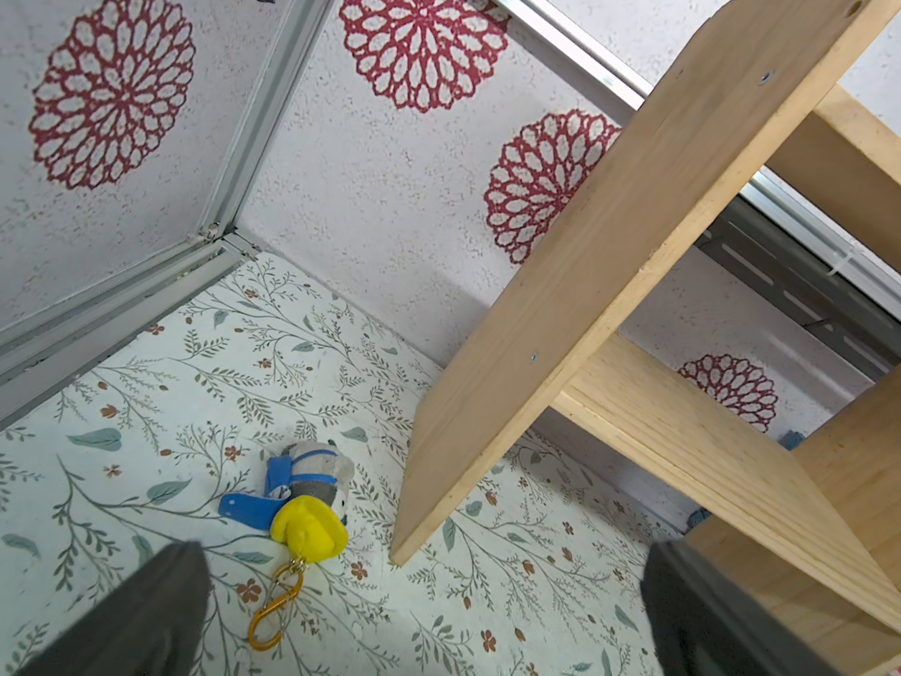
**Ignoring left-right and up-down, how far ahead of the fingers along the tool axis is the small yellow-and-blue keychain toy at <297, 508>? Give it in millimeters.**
191 millimeters

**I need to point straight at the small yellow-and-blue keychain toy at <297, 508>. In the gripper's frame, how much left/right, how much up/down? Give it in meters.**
left 0.105 meters / down 0.208 meters

